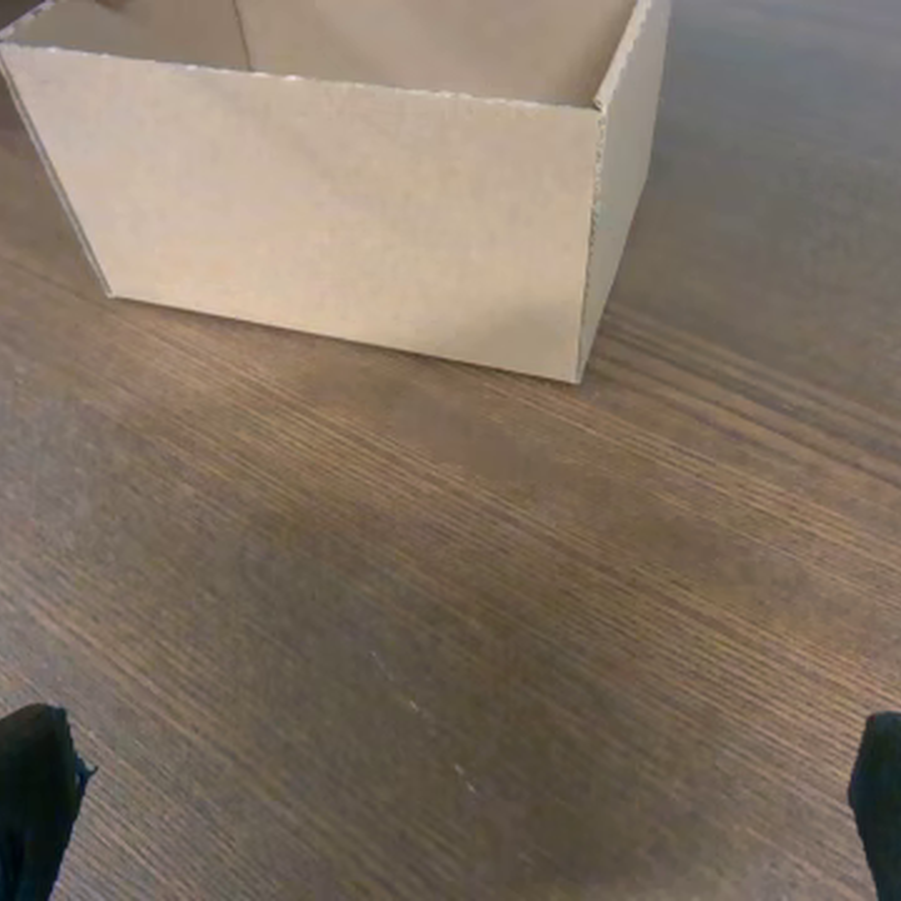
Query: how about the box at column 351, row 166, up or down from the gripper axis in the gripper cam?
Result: Up, as the camera sees it.
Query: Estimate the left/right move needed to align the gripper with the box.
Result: Just about 3.5 cm left.
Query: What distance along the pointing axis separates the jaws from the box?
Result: Looks like 17.9 cm.
